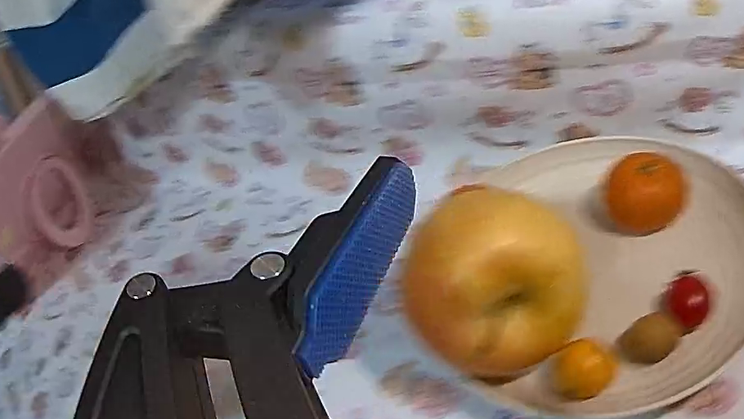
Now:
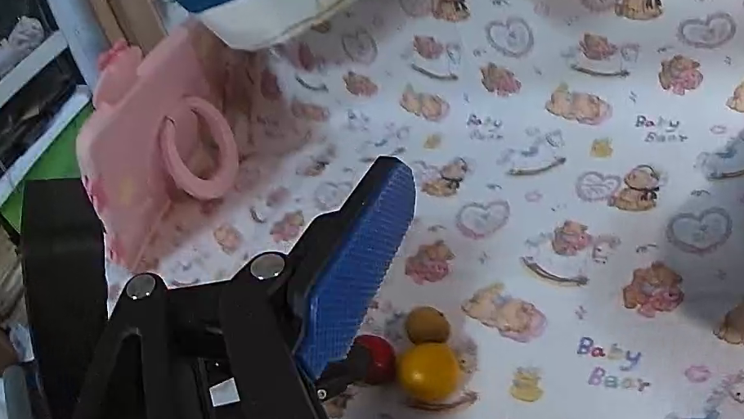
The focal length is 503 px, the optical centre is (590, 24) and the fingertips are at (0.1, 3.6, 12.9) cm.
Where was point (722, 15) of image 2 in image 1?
[410, 102]
